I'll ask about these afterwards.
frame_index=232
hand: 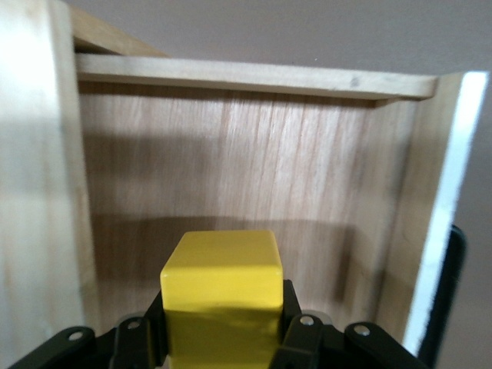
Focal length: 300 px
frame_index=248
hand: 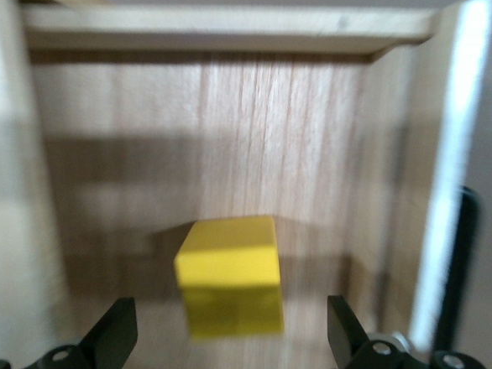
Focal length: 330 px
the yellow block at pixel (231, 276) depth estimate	146 mm
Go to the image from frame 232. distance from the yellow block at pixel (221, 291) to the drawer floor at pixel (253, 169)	90 mm
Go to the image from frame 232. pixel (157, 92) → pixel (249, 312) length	134 mm
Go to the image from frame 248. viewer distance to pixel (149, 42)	149 mm
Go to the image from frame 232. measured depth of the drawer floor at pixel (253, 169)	191 mm
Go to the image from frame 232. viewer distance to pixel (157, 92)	178 mm
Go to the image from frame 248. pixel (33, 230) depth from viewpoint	121 mm
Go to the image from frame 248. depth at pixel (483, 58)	225 mm
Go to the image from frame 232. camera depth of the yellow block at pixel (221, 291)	119 mm
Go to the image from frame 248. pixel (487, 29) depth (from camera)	220 mm
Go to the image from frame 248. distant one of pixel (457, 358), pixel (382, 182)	Pixel (382, 182)
